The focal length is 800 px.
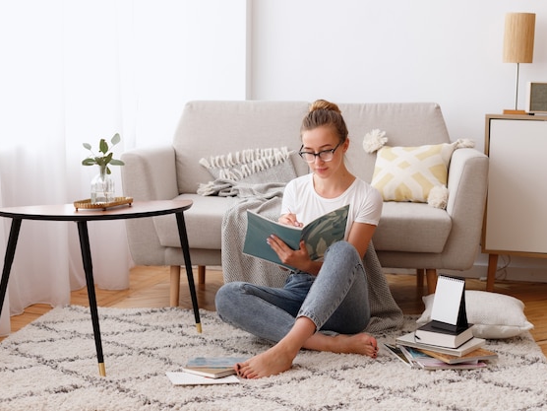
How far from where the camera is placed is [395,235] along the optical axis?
3140mm

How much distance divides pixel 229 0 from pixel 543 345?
8.01 feet

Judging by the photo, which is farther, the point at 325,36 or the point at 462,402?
the point at 325,36

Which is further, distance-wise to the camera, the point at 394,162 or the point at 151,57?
the point at 151,57

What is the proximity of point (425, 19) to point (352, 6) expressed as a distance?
0.38m

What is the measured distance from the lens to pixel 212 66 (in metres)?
4.35

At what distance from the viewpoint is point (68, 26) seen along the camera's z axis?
145 inches

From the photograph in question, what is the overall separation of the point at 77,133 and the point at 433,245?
177 cm

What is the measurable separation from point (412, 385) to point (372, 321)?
1.85ft

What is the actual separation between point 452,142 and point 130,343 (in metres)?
1.99

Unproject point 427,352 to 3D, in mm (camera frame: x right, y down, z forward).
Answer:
(495, 471, 2565)

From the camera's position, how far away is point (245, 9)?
4241mm

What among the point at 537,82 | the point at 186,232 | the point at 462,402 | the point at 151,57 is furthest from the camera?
the point at 151,57

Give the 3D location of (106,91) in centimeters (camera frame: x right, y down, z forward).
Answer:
(-81, -55, 390)

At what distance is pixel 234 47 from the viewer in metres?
4.30

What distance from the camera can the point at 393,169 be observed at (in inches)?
138

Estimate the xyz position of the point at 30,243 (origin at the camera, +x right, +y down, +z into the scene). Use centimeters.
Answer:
(-106, 17, 351)

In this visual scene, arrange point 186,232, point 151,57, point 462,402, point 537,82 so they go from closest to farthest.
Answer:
point 462,402 < point 186,232 < point 537,82 < point 151,57

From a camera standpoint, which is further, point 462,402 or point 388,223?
point 388,223

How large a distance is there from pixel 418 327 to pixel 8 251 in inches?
56.4

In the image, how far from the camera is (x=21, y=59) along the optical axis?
337cm

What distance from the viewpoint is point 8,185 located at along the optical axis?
3.40m

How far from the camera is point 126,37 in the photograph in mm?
4117
